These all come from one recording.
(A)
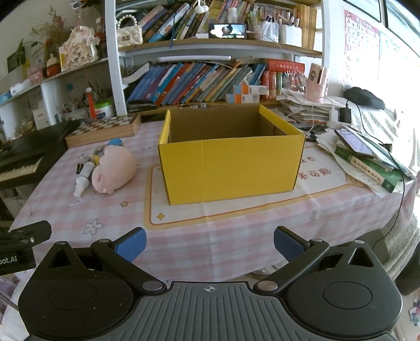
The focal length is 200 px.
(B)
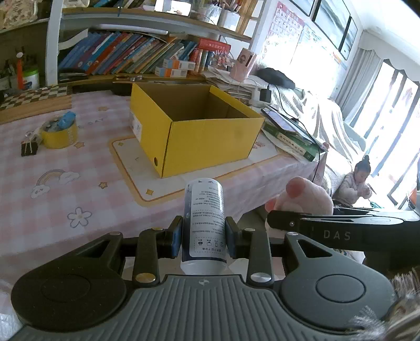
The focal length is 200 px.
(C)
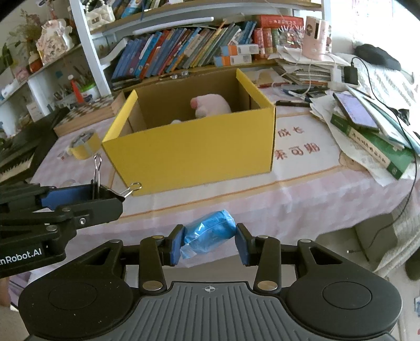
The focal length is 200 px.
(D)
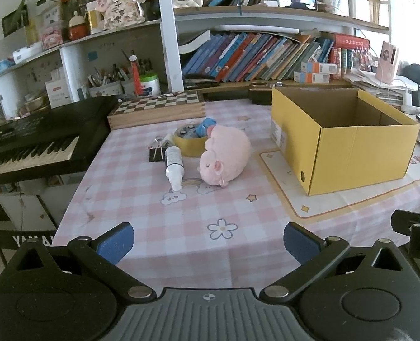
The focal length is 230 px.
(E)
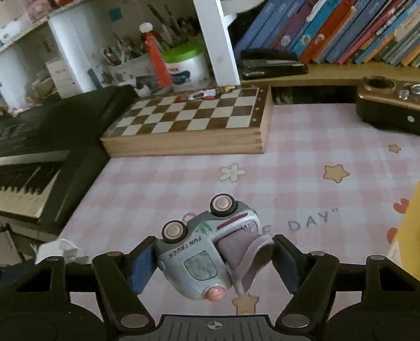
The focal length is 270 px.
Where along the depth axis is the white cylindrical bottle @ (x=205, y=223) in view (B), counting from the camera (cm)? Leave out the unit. 13
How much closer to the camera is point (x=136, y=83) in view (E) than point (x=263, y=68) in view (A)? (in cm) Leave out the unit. 12
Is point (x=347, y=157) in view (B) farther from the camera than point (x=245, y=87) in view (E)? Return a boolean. True
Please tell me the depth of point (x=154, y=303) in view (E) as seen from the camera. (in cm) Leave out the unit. 26
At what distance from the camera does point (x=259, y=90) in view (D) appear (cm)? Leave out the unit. 68
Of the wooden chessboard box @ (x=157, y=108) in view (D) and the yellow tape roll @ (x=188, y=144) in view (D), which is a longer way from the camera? wooden chessboard box
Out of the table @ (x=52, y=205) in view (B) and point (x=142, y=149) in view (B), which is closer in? table @ (x=52, y=205) in view (B)
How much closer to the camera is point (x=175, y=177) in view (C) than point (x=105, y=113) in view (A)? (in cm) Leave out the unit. 45
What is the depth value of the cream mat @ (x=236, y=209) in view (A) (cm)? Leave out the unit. 33
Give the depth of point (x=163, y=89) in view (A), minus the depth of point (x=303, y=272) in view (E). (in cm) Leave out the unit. 67
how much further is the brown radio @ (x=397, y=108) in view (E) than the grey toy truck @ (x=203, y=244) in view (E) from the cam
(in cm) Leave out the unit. 21
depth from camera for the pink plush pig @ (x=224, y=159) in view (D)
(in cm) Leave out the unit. 36
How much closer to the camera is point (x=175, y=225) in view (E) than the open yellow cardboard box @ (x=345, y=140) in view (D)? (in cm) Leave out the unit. 16
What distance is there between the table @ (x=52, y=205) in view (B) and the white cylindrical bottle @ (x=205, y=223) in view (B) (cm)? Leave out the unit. 27
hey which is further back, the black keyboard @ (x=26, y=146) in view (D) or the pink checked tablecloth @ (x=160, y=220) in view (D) black keyboard
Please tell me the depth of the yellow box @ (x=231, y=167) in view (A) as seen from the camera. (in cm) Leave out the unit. 31
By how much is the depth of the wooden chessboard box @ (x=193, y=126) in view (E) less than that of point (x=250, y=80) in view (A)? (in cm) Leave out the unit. 40
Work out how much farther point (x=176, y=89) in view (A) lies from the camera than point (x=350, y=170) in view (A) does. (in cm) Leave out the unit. 37
